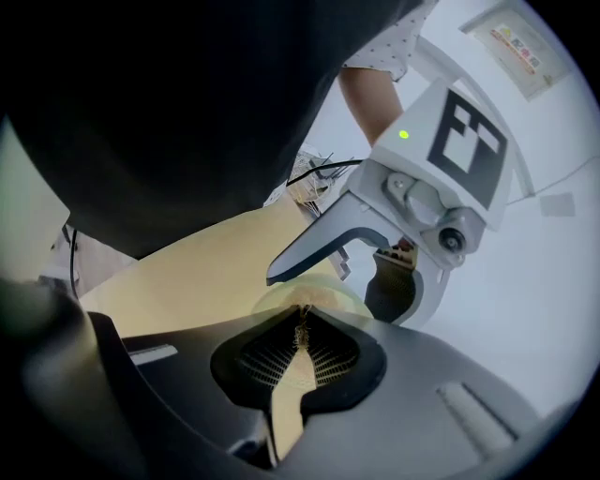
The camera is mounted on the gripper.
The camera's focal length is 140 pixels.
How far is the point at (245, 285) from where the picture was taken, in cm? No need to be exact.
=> 24 centimeters
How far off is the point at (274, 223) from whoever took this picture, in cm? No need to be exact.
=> 31 centimeters
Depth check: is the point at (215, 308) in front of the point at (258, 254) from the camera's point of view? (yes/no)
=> yes
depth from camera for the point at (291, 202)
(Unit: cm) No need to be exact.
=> 35 centimeters
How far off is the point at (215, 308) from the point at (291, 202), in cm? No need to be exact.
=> 28 centimeters
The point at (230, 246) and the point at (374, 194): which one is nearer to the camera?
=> the point at (374, 194)
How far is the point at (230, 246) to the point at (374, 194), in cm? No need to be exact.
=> 25 centimeters
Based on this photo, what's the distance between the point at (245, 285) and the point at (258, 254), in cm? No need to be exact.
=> 6 centimeters
